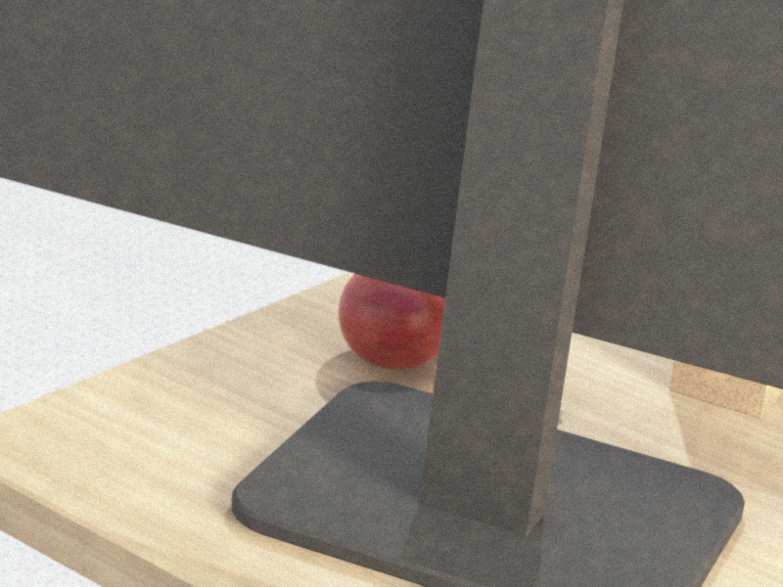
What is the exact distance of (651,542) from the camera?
1.04 metres

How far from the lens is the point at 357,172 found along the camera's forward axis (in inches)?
40.51

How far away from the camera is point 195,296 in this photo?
2.73 meters

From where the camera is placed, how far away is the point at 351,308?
1177 millimetres

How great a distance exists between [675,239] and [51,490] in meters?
0.32

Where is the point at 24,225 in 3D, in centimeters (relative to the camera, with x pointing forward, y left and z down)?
(287.8, 48.2, -8.9)

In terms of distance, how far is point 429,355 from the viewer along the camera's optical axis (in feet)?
3.88

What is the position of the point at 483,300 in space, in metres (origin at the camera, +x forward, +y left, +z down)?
(0.995, -0.042, 0.003)

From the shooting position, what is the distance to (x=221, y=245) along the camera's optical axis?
2889mm

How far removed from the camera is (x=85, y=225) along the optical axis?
2.90m

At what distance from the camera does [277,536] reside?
1.02 metres

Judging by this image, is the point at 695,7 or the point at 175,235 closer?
the point at 695,7

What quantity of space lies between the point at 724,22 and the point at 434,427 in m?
0.24

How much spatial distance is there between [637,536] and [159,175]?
0.29 meters

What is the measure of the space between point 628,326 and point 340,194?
151 mm

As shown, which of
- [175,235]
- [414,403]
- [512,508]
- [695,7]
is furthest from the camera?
[175,235]

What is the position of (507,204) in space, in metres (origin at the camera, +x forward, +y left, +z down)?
(0.974, -0.052, -0.039)

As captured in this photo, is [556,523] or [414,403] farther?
[414,403]

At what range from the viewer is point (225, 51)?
40.75 inches

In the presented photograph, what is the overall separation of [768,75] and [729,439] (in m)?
0.29

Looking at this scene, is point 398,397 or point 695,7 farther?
point 398,397

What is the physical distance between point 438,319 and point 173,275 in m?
1.64

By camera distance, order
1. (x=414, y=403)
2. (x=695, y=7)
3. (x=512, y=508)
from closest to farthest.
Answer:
1. (x=695, y=7)
2. (x=512, y=508)
3. (x=414, y=403)
